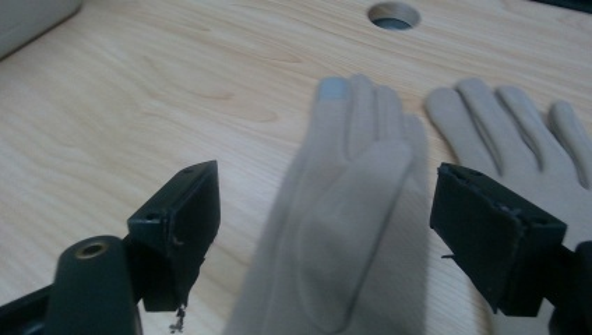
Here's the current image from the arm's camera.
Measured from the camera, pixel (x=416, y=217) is seventeen centimetres away.
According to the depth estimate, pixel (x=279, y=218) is eighteen centimetres from the camera.
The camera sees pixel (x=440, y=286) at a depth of fifteen centimetres.
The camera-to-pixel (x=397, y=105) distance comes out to twenty-two centimetres.
